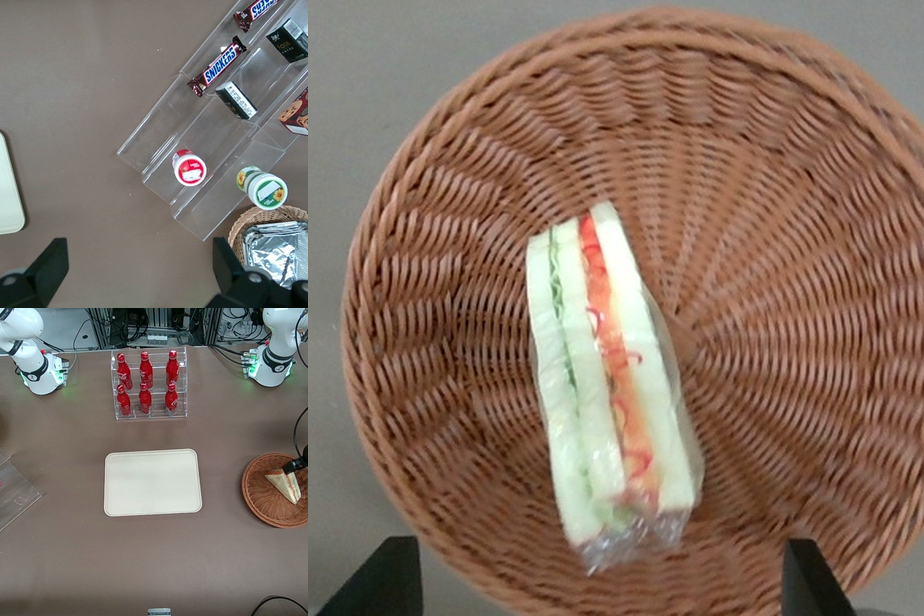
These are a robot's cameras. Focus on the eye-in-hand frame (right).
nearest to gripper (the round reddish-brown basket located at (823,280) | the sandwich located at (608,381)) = sandwich
